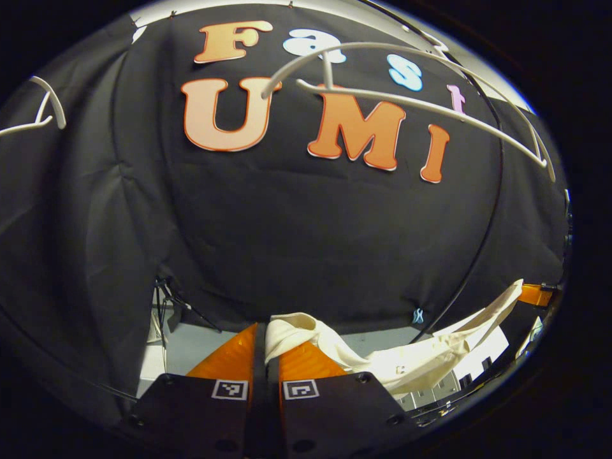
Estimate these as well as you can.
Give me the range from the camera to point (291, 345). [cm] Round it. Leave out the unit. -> 10
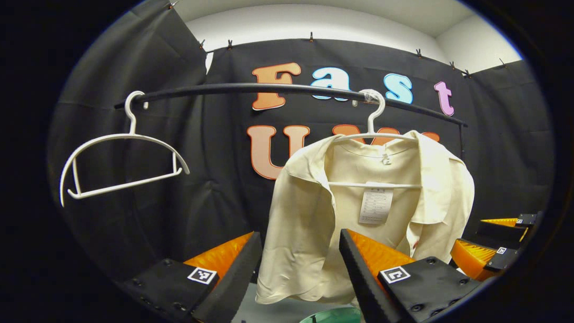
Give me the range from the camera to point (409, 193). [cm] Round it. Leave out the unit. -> 23
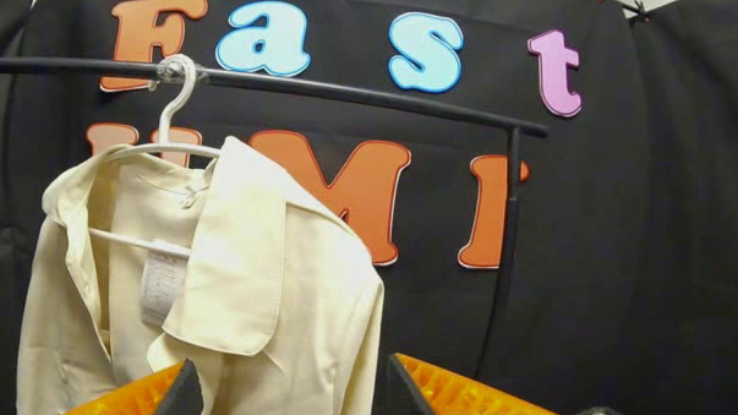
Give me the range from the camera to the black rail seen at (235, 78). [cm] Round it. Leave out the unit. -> 40
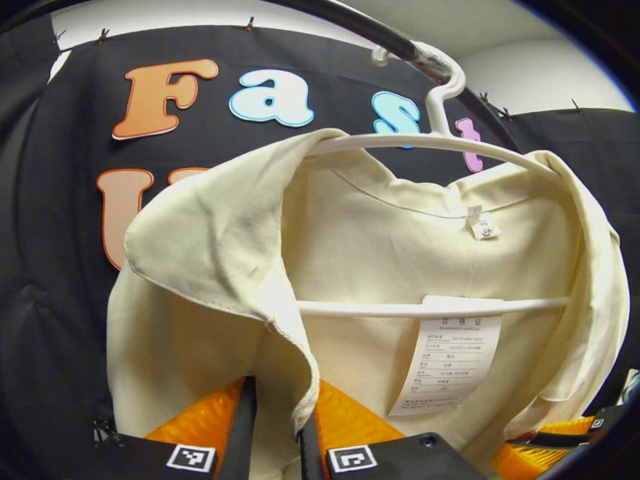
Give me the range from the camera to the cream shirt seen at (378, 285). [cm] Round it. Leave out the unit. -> 14
